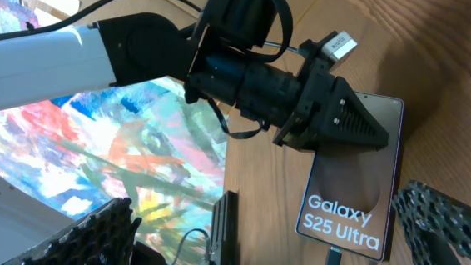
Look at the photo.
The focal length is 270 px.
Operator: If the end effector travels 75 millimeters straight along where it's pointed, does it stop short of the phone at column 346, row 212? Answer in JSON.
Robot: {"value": true}
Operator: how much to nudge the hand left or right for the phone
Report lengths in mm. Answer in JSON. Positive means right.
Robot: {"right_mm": 83}
